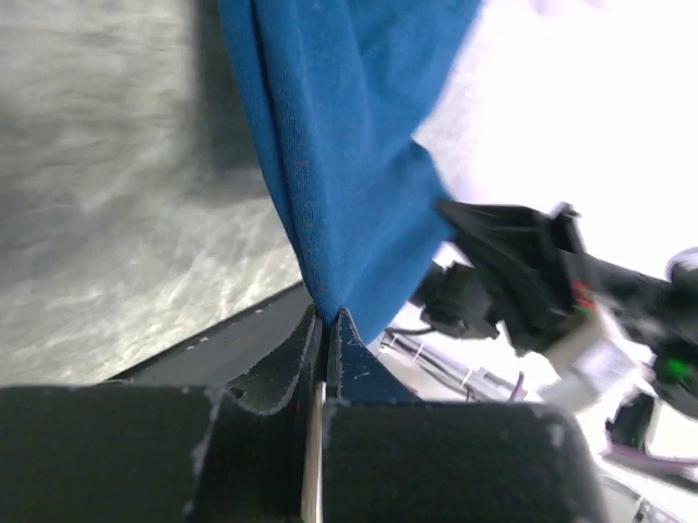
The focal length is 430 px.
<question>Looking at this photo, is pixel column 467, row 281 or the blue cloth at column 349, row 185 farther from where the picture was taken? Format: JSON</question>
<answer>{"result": "pixel column 467, row 281"}</answer>
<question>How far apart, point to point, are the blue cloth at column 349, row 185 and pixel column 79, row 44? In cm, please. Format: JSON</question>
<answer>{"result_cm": 16.5}</answer>
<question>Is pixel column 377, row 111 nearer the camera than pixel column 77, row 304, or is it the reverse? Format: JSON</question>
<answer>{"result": "pixel column 77, row 304"}</answer>
